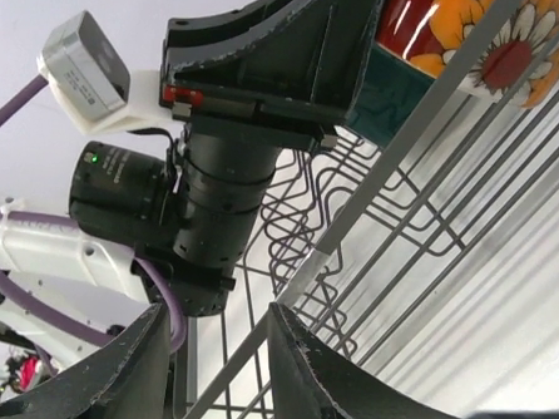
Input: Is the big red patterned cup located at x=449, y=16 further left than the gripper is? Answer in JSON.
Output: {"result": false}
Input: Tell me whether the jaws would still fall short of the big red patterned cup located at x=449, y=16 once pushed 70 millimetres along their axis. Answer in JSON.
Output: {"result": true}
